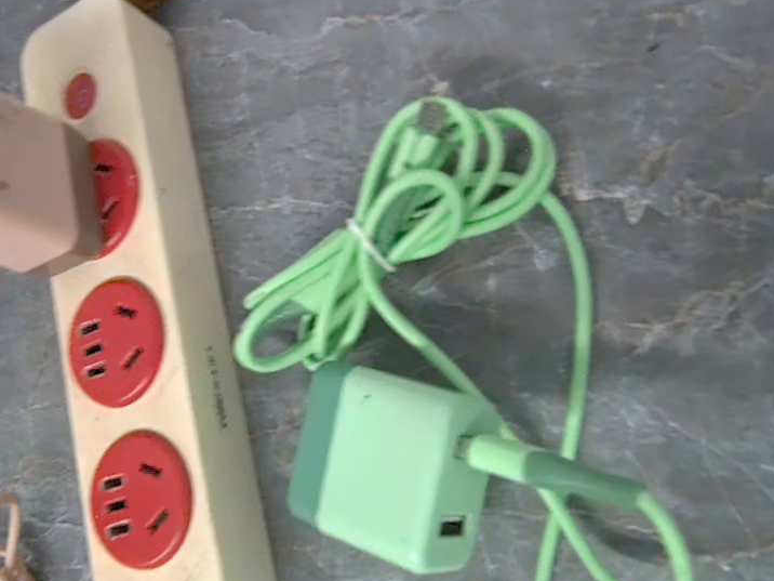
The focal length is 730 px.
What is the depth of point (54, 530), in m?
0.265
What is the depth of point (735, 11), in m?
0.183
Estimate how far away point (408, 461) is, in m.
0.173
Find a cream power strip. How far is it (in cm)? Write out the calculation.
Pixel: (181, 545)
Endpoints: (76, 451), (243, 419)
Apparent size = √((243 − 76)² + (451 − 419)²) = 170 px
True size ≈ 5.2 cm
Depth = focal length × true size / apparent size = 730 × 5.2 / 170 = 22.3 cm
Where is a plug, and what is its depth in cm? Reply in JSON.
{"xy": [22, 215], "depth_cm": 19.7}
